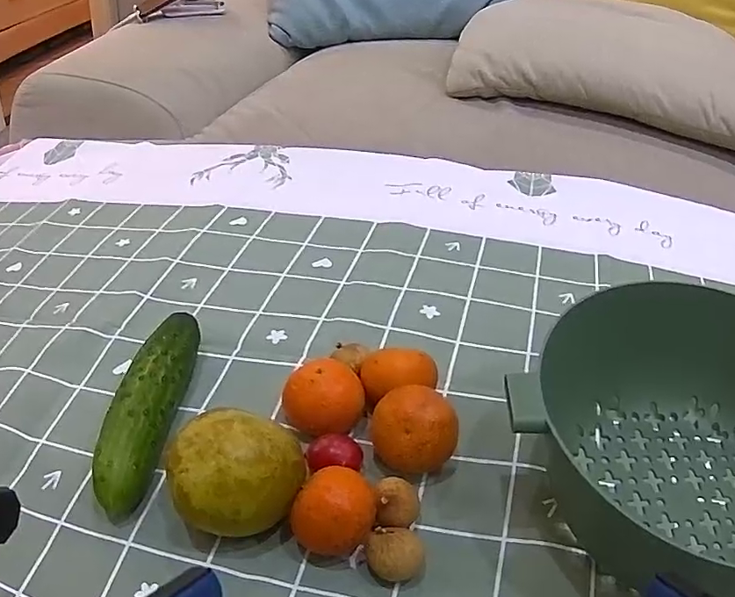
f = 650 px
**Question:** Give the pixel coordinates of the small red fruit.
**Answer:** (334, 452)

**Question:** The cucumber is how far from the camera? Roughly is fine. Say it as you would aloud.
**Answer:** three hundred forty-seven millimetres

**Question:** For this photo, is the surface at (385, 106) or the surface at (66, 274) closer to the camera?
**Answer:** the surface at (66, 274)

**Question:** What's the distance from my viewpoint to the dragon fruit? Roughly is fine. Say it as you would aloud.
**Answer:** not in view

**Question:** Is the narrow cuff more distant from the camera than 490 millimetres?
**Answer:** narrow cuff not found

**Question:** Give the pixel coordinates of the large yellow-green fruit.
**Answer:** (235, 472)

